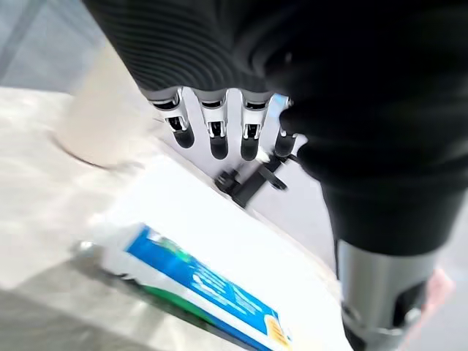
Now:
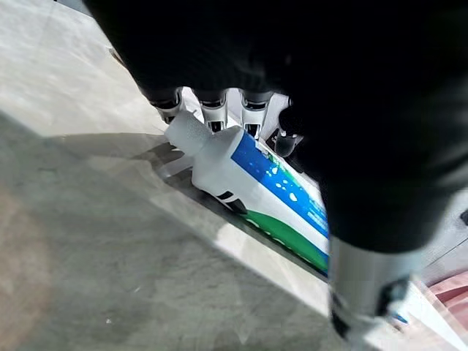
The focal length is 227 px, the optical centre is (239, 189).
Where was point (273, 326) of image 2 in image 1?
out of view
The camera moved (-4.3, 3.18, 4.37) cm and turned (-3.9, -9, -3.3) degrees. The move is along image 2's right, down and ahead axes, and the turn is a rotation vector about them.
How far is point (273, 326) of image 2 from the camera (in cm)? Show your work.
Same point in image 1: out of view, so can't triangulate
Depth by eye: about 14.1 cm
